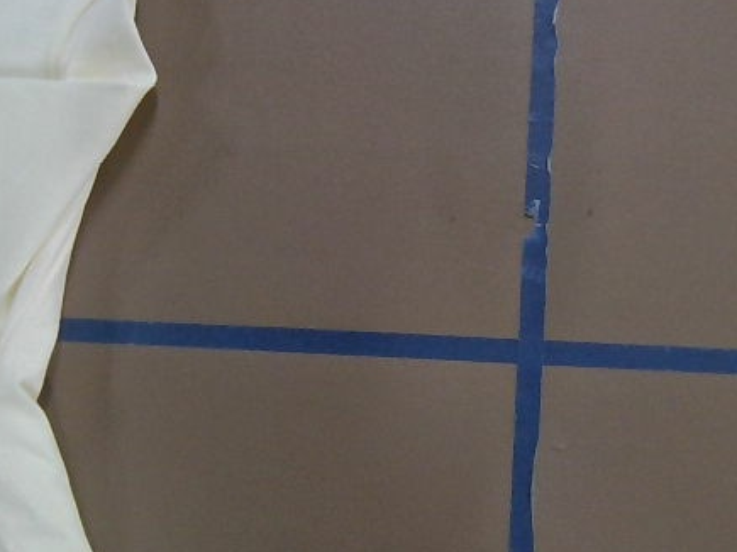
(1) Using depth, how far is the point at <263, 300> from the point at <551, 171>?
Solution: 5.1 inches
(2) Using depth, how far is the point at <217, 425> from the point at <676, 407>?
Solution: 7.3 inches
(3) Using depth, how far is the point at <734, 490> from the point at <422, 236>?
Solution: 6.3 inches
